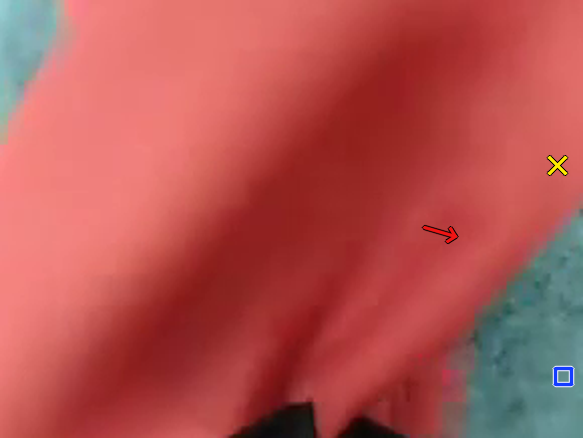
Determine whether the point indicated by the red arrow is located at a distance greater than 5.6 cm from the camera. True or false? true
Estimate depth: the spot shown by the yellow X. ~13.1 cm
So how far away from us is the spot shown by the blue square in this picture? ~14.3 cm
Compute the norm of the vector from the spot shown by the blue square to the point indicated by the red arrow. ~3.2 cm
